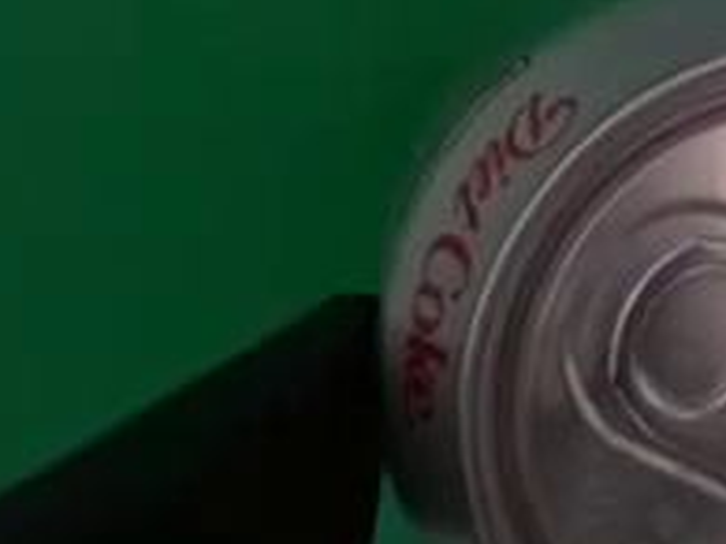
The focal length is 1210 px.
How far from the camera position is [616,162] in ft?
0.263

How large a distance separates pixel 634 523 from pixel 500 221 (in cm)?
2.4

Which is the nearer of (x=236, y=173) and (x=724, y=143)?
(x=724, y=143)

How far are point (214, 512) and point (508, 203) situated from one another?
0.089 feet

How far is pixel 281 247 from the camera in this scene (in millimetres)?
207

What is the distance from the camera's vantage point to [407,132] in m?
0.202

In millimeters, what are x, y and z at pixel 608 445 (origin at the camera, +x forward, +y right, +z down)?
(85, 17, 12)

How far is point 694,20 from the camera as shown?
82 millimetres

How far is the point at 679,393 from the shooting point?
84 millimetres

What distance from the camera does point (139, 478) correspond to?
76 millimetres

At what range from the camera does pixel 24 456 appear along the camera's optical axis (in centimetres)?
21.7

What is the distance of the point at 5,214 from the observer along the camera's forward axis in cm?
20.9

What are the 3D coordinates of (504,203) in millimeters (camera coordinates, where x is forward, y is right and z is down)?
(84, 10, -5)

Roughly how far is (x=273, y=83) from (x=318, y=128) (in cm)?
1.0

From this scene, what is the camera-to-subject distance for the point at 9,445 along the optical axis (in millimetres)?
216

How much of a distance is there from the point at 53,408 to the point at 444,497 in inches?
5.39

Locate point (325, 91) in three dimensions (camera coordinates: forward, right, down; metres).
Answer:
(0.202, -0.005, -0.030)

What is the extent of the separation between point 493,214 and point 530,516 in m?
0.021
